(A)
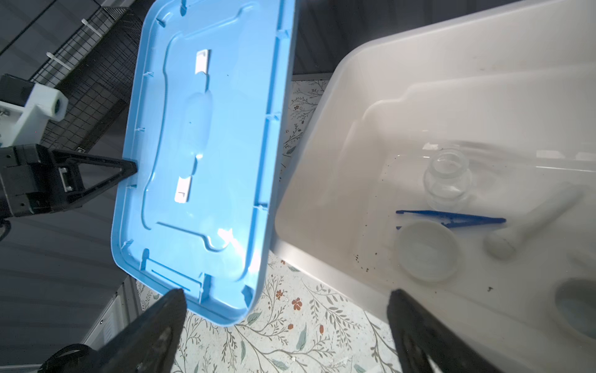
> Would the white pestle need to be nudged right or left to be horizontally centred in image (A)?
left
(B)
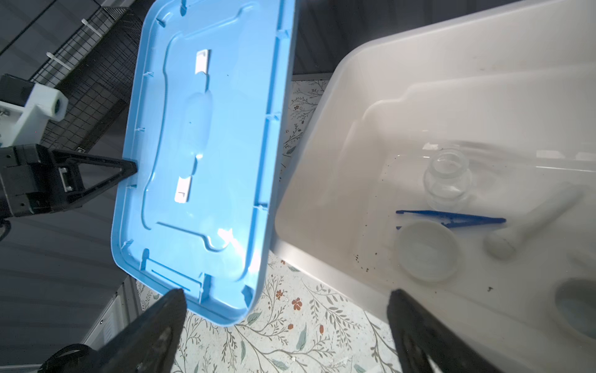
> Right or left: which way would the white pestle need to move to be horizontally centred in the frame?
left
